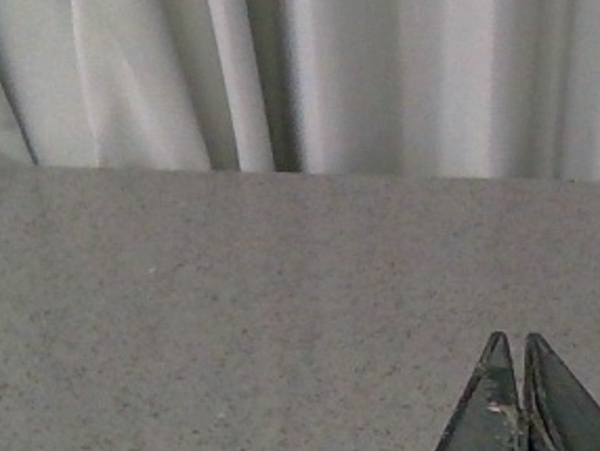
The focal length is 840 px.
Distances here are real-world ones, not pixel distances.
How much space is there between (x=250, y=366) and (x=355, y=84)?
27.0 centimetres

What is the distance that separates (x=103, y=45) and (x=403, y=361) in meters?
0.35

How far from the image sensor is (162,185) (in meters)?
0.71

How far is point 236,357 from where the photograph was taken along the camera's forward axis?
0.53 meters

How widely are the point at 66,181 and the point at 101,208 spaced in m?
0.06

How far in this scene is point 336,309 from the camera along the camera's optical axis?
1.829 ft

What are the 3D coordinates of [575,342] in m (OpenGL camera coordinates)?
(0.171, -0.073, -0.507)

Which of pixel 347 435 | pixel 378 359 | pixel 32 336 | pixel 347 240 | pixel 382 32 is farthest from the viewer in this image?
pixel 382 32

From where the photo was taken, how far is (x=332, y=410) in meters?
0.48

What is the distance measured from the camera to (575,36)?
0.64m

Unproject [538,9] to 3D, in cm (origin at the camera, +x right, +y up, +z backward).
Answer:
(18.7, 17.0, -63.0)

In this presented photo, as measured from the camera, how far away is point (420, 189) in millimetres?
674

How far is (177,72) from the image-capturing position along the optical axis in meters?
0.69

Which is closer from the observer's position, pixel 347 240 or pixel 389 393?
pixel 389 393

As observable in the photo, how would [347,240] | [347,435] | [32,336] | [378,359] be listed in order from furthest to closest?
1. [347,240]
2. [32,336]
3. [378,359]
4. [347,435]

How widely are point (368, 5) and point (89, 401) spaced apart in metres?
0.35

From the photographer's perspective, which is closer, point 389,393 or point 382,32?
point 389,393

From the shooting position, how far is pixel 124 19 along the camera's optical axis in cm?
64.4

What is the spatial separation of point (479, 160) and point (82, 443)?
381 millimetres

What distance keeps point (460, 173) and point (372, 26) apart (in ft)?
0.49

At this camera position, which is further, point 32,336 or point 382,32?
point 382,32

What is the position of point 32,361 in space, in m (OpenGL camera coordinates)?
(-0.160, -0.082, -0.545)

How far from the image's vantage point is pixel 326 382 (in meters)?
0.50
